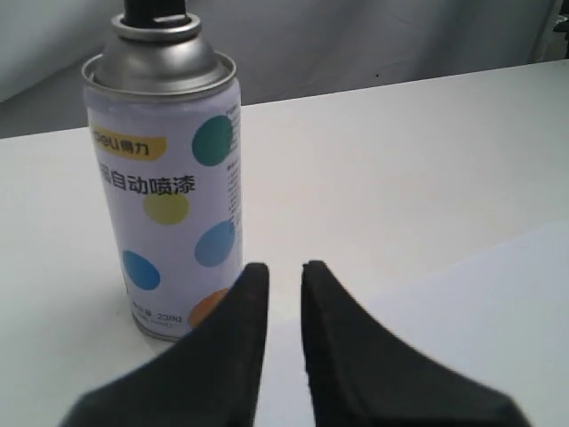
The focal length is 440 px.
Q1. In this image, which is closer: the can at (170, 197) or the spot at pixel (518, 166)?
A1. That's the can at (170, 197).

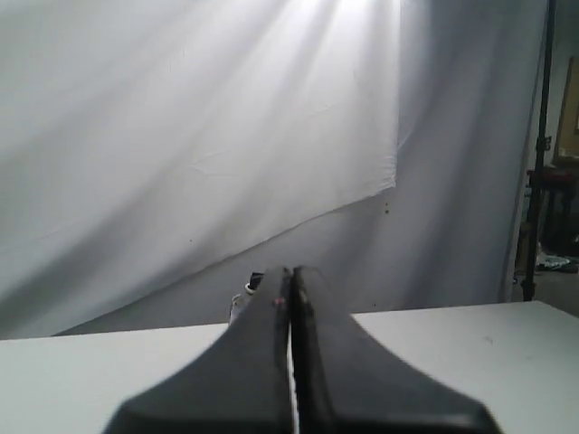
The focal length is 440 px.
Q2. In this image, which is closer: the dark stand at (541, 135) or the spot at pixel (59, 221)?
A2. That's the spot at pixel (59, 221).

